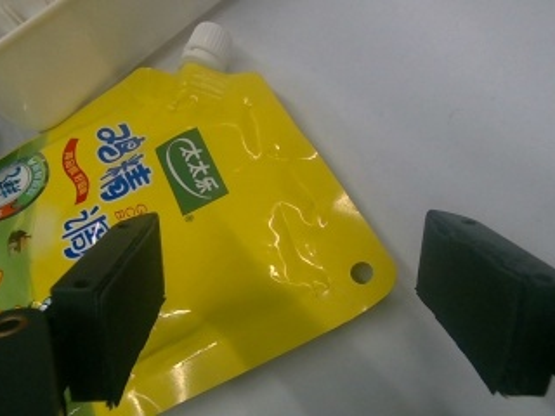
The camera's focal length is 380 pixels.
Q: The white cap — depth?
A: 706 millimeters B: 341 millimeters C: 165 millimeters
A: C: 165 millimeters
Q: Set the gripper width for the white cap: how wide is it?
A: 18 millimeters B: 33 millimeters
A: A: 18 millimeters
Q: Estimate how far from the lens the pouch is.
A: 623 millimeters B: 138 millimeters C: 1322 millimeters D: 293 millimeters
A: B: 138 millimeters
